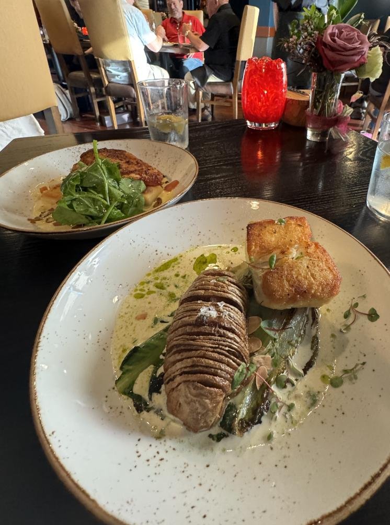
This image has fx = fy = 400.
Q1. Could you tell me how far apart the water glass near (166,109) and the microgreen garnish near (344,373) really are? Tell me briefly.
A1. Roughly 50.6 cm.

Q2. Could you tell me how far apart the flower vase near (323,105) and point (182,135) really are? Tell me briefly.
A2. Roughly 22.1 cm.

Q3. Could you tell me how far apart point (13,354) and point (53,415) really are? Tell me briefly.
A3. Roughly 8.8 cm.

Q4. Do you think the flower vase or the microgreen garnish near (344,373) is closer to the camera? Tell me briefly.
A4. The microgreen garnish, by the look of it.

